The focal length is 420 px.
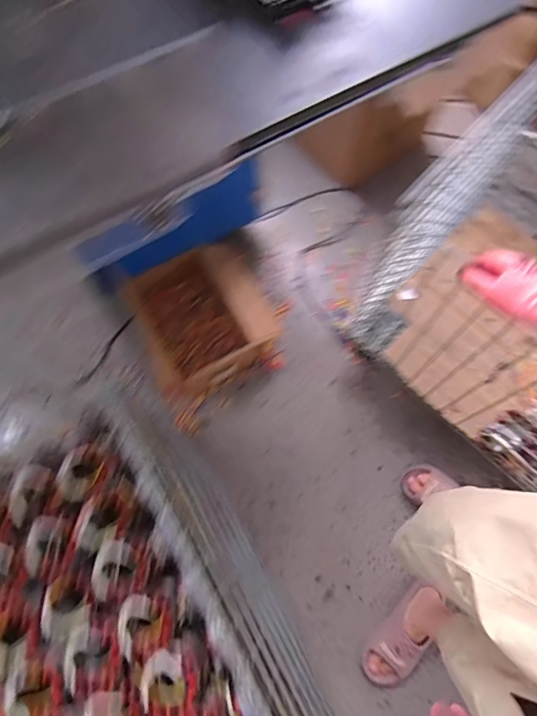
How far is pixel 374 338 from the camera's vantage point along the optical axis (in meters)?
1.07

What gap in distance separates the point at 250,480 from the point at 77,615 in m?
0.54

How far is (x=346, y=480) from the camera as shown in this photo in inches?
44.41

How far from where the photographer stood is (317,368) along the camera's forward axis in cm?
122.3

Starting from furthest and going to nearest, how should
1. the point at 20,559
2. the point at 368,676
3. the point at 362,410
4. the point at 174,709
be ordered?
the point at 362,410
the point at 368,676
the point at 20,559
the point at 174,709

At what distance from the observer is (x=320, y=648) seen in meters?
0.98

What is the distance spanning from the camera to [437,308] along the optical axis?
1.17 metres

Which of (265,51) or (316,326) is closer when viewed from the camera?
(265,51)

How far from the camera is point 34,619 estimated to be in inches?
25.52

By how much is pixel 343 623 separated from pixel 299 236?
1.09 metres

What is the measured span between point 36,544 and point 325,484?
2.263 ft

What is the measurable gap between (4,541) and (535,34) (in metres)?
1.83

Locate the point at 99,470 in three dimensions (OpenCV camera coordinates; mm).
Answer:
(-300, 200, 746)

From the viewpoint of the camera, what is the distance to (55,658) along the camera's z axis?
640mm

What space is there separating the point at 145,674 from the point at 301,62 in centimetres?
88.3

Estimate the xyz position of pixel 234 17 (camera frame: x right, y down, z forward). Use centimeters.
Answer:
(-4.3, -43.3, 53.5)

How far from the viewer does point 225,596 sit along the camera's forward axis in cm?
65.1

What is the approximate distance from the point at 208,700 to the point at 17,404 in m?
0.87

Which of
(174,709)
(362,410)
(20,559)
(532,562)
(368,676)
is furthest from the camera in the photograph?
(362,410)

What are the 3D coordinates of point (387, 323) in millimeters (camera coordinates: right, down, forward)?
(302, -89, 1067)

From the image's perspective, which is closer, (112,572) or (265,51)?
(265,51)

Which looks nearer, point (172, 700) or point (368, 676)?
point (172, 700)

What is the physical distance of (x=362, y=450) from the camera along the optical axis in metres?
1.16
